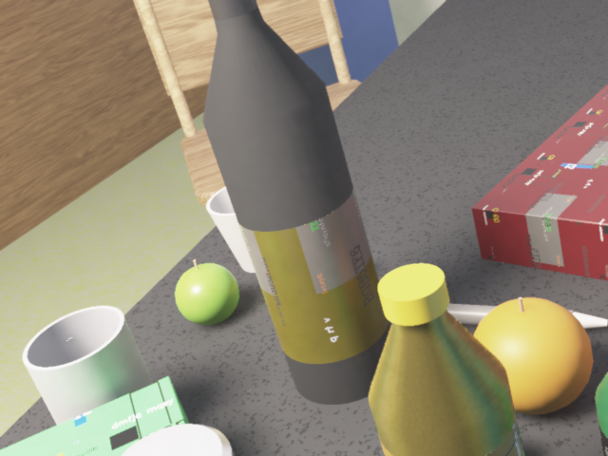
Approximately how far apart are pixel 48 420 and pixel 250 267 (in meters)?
0.249

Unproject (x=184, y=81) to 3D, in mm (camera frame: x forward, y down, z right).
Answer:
(1780, -329, -267)

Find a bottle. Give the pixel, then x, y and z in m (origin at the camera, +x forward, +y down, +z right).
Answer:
(437, 377), at (0.352, 0.066, 0.059)

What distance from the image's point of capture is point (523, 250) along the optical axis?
27.35 inches

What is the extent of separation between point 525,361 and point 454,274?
0.741 ft

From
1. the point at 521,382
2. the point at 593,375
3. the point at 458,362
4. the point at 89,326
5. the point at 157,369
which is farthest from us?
the point at 157,369

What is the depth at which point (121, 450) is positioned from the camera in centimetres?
50.8

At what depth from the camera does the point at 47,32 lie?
2943mm

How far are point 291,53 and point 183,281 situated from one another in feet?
0.964

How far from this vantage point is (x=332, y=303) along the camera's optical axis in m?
0.567

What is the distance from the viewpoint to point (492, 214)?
2.289 ft

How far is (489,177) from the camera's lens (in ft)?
2.883

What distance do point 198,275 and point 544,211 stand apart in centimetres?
31.5

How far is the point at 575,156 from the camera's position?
0.743 metres

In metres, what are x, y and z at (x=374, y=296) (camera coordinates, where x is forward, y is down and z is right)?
(0.591, 0.051, 0.053)

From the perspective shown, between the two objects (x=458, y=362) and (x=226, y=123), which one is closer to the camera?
(x=458, y=362)

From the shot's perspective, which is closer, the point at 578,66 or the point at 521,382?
the point at 521,382

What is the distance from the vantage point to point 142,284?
2.270 metres
